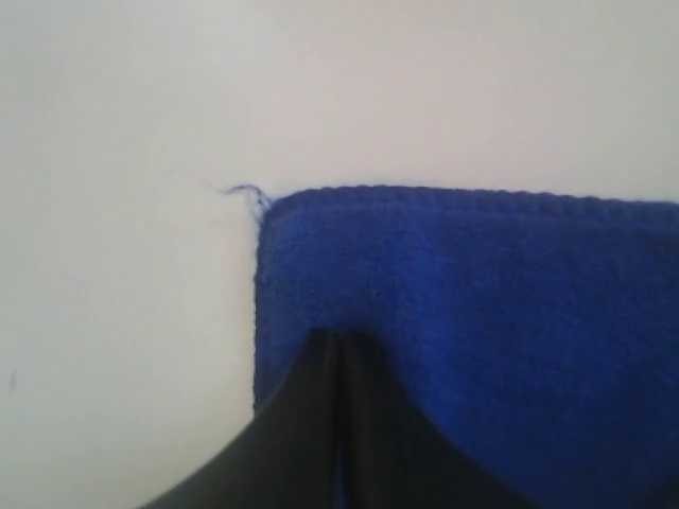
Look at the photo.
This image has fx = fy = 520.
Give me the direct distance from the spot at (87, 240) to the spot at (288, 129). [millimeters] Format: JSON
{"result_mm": 69}
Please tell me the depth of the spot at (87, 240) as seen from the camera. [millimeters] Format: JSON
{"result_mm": 157}
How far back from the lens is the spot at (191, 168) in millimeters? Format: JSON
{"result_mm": 152}
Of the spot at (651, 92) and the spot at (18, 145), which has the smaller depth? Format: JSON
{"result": "spot at (651, 92)"}
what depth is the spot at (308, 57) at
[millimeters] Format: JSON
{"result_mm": 148}
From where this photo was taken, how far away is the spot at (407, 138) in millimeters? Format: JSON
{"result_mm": 133}
